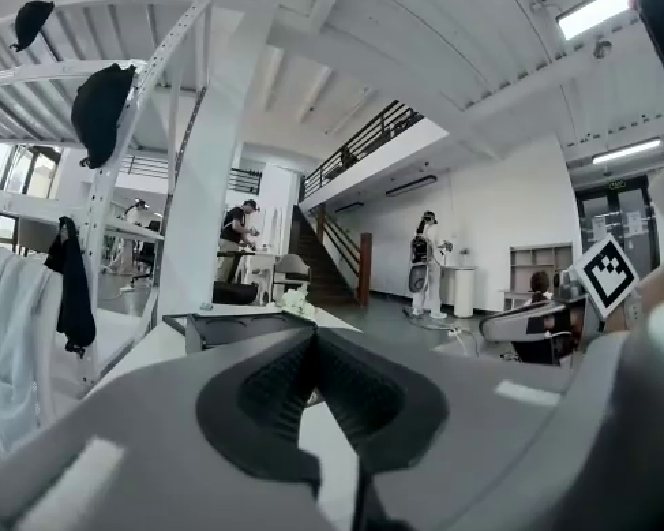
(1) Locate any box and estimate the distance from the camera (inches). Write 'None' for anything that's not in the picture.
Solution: <240, 322>, 16 in
